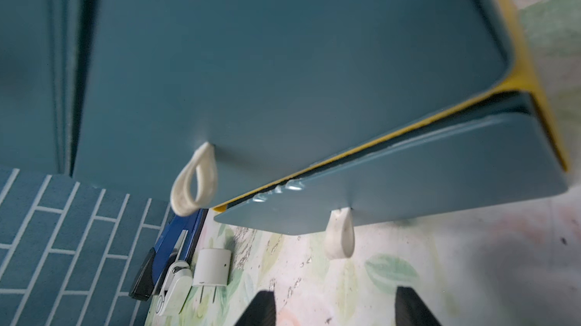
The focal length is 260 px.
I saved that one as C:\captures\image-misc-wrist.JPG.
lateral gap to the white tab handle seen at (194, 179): 4.5 centimeters to the left
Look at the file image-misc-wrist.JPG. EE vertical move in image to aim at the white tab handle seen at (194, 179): up
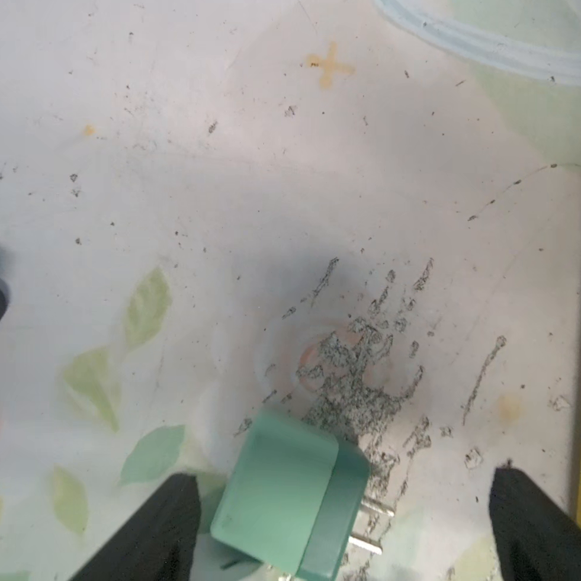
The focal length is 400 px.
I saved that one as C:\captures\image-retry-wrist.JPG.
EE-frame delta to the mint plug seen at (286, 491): 2.0 centimeters to the left / 4.4 centimeters down / 2.6 centimeters forward
